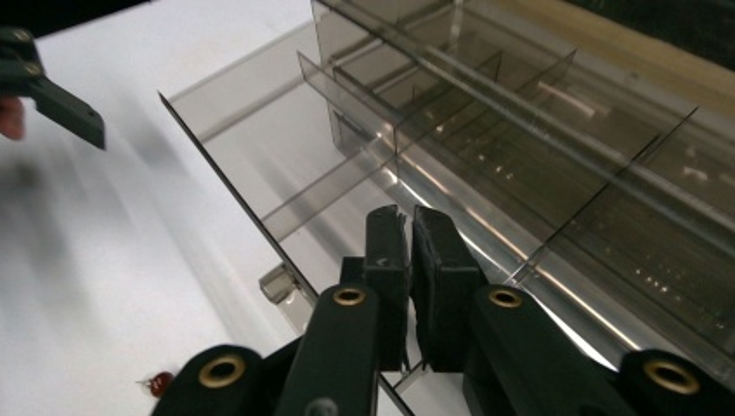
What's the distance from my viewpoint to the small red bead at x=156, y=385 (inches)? 7 inches
